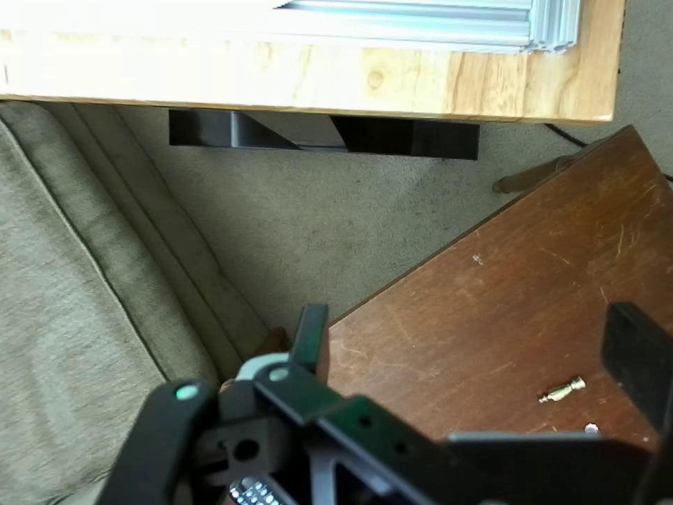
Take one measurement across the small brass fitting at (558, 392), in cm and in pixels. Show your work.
True span ≈ 5.7 cm
Edges: (540, 402), (583, 381)
Span in the image = √((583 - 540)² + (402 - 381)²) = 48 px
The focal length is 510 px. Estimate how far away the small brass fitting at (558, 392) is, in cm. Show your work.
Distance = focal length × true span / span in the image = 510 × 5.7 / 48 = 60.6 cm
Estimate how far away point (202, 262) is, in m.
1.03
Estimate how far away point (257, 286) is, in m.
1.16
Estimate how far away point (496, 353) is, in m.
0.61
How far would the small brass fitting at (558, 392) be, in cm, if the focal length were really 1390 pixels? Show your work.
Distance = focal length × true span / span in the image = 1390 × 5.7 / 48 = 165.1 cm
